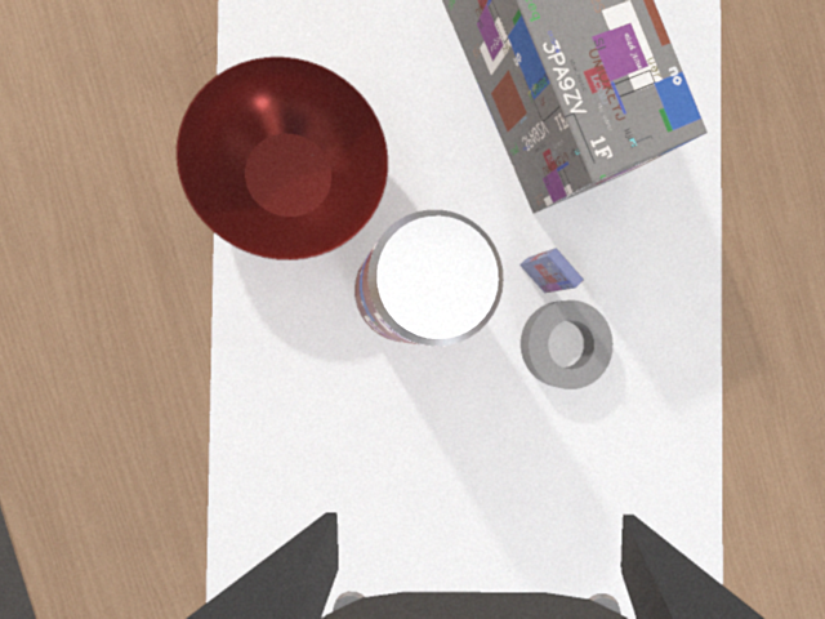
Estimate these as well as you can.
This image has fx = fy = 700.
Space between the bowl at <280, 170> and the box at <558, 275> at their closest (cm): 10.1
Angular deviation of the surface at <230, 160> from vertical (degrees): 53
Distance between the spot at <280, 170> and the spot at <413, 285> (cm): 15.7
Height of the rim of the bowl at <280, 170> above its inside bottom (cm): 4.4
